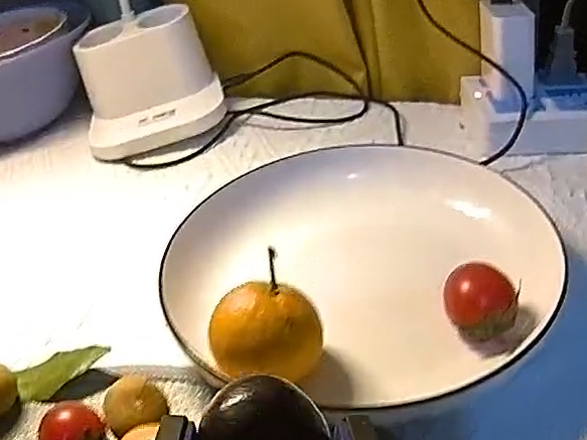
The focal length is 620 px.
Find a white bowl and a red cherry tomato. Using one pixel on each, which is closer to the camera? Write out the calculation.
White bowl: pixel (374, 186), depth ≈ 32.4 cm
Red cherry tomato: pixel (479, 295), depth ≈ 23.3 cm
Depths: 23.3 < 32.4
Answer: red cherry tomato
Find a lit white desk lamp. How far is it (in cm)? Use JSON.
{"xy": [152, 106], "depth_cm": 44.0}
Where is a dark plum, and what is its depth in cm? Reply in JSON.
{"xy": [265, 438], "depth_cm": 11.9}
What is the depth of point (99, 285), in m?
0.317
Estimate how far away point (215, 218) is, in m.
0.309
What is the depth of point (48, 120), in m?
0.460
